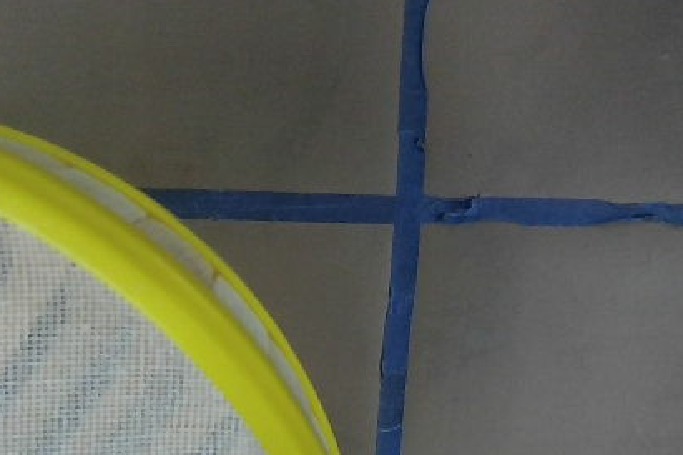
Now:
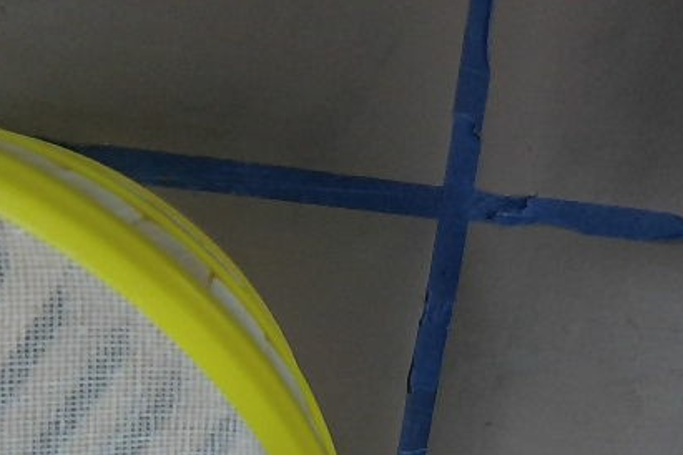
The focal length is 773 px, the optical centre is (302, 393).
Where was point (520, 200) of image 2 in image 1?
[465, 200]
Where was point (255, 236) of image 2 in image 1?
[233, 253]
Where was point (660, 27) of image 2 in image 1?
[577, 36]
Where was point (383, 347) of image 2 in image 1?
[355, 340]
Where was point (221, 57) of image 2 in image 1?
[190, 101]
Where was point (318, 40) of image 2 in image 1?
[273, 78]
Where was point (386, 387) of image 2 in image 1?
[361, 375]
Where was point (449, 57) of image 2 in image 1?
[390, 81]
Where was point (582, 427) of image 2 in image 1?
[539, 395]
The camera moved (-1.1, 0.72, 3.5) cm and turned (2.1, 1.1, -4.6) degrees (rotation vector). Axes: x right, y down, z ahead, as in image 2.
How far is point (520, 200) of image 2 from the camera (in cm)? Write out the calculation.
Match in image 1: (465, 200)
Lens distortion: small
Without the rotation = (465, 200) rotated by (-2.1, -1.1, 4.6) degrees = (462, 243)
Shift in x = 462 - 520 = -58 px
Pixels from centre = 462 - 302 = 160 px
Depth = (focal length * move right - pixels from centre * move ahead) / shift = (773 * (-1.1) - 160 * 3.5) / (-58) = (-850.3 - 560) / (-58) = -1410.3 / (-58) = 24.3 cm
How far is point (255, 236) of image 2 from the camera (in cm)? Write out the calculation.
Match in image 1: (233, 253)
Lens distortion: small
Without the rotation = (233, 253) rotated by (-2.1, -1.1, 4.6) degrees = (229, 276)
Shift in y = 276 - 236 = 40 px
Pixels from centre = 276 - 393 = -117 px
Depth = (focal length * move down - pixels from centre * move ahead) / shift = (773 * 0.72 - (-117) * 3.5) / 40 = (556.56 - (-409.5)) / 40 = 966.06 / 40 = 24.2 cm
